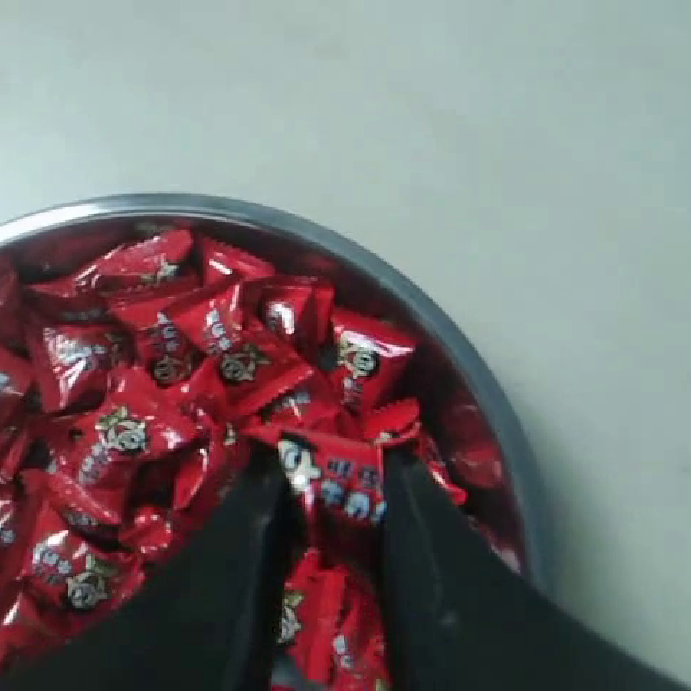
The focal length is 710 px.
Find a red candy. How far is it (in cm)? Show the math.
Position in the image: (375, 351)
Edge pixels: (341, 396), (379, 321)
Apparent span = √((379 - 341)² + (396 - 321)²) = 84 px
Physical span ≈ 2.8 cm
Distance from the camera = focal length · physical span / apparent span = 710 · 2.8 / 84 = 23.7 cm
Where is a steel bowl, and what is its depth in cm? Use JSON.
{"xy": [471, 416], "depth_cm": 21.3}
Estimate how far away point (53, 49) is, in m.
0.301
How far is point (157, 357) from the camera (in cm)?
23.3
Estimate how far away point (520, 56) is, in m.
0.299
